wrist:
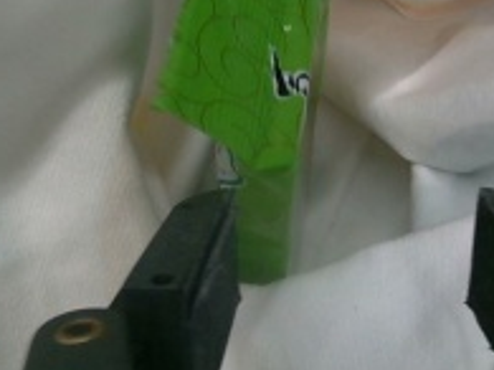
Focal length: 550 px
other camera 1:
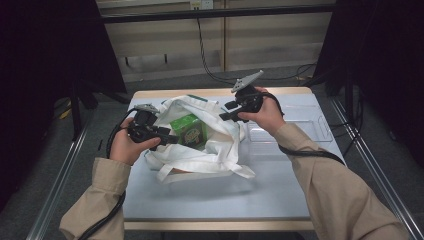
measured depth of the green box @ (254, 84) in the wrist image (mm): 119
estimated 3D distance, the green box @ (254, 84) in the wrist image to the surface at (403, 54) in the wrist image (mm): 167
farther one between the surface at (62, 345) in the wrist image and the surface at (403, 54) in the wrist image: surface at (403, 54) in the wrist image
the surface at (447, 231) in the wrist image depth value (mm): 168
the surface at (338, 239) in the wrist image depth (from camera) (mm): 248
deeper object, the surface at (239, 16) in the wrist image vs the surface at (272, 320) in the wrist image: surface at (272, 320) in the wrist image
